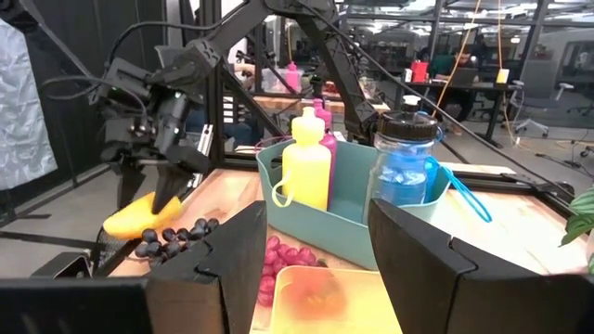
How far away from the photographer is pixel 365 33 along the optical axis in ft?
13.681

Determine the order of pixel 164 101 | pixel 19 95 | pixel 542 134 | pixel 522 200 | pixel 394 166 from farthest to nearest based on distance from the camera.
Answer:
pixel 542 134, pixel 19 95, pixel 522 200, pixel 164 101, pixel 394 166

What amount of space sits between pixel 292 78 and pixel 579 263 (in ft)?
5.314

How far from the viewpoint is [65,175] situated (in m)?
2.360

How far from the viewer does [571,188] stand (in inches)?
24.78

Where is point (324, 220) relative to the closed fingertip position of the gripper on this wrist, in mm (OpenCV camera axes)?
(29, 57, 300)

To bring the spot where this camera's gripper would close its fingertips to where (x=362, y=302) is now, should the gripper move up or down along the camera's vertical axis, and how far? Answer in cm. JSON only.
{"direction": "down", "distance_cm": 12.9}

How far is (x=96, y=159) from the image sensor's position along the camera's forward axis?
8.815 ft

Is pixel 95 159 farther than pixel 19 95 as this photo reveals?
Yes

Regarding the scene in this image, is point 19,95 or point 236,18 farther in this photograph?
point 19,95

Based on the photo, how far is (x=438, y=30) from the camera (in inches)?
159.82

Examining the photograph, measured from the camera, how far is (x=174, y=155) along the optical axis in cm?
42.7

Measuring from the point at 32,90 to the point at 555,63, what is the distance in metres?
5.778

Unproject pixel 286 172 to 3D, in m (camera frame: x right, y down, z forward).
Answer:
(-0.013, 0.011, 0.436)

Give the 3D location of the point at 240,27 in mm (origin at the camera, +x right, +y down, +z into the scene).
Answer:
(-91, -229, 503)

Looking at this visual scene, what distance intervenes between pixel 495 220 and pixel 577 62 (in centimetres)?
513.2

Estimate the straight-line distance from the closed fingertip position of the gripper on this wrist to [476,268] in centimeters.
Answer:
5.6

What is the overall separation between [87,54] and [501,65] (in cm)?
472.5

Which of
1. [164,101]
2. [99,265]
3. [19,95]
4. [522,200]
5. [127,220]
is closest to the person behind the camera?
[99,265]

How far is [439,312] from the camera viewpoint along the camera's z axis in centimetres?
6.5

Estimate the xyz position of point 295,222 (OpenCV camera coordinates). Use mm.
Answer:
(1, 85, 447)

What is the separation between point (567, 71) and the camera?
4.087 meters

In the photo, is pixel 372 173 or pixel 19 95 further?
pixel 19 95

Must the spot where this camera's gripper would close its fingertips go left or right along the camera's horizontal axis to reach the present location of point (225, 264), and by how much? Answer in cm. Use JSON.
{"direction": "left", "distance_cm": 2.5}

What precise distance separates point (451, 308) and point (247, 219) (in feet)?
0.177

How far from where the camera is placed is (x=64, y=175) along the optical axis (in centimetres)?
235.1

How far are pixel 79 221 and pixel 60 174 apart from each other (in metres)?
0.628
